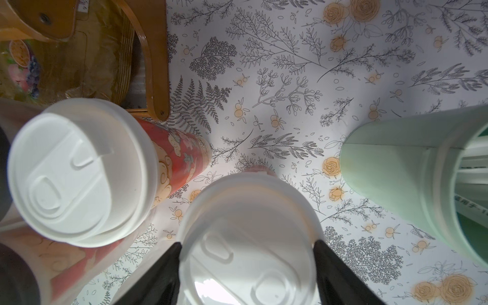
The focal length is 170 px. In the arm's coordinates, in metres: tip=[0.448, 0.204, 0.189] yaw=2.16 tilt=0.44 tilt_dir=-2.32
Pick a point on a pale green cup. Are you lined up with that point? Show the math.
Pale green cup: pixel (400, 157)
Going straight down, the gripper lands at: (259, 184)
Error right in the picture ≈ 0.120 m
Error up in the picture ≈ 0.047 m
Picture right, in the arm's axes = (cos(yaw), sin(yaw)) = (cos(2.16), sin(2.16)) = (-0.556, 0.831)
Picture up, in the arm's axes = (-sin(yaw), cos(yaw)) = (-0.831, -0.556)
Move = error right × picture right + error up × picture up = 0.120 × (-0.556, 0.831) + 0.047 × (-0.831, -0.556) = (-0.106, 0.074) m
New position = tip + move = (0.448, 0.204) + (-0.106, 0.074) = (0.342, 0.278) m
Distance to move = √((-0.106)² + 0.074²) = 0.129 m
Lined up (within 0.02 m)? 0.129 ≥ 0.02, so no
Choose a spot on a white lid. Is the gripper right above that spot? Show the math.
White lid: pixel (84, 159)
Going straight down, the gripper lands at: (259, 184)
Error right in the picture ≈ -0.091 m
Error up in the picture ≈ 0.046 m
Picture right, in the arm's axes = (cos(yaw), sin(yaw)) = (cos(2.16), sin(2.16)) = (-0.556, 0.831)
Picture up, in the arm's axes = (-sin(yaw), cos(yaw)) = (-0.831, -0.556)
Move = error right × picture right + error up × picture up = -0.091 × (-0.556, 0.831) + 0.046 × (-0.831, -0.556) = (0.012, -0.101) m
New position = tip + move = (0.448, 0.204) + (0.012, -0.101) = (0.460, 0.103) m
Distance to move = √(0.012² + (-0.101)²) = 0.102 m
Lined up (within 0.02 m)? 0.102 ≥ 0.02, so no
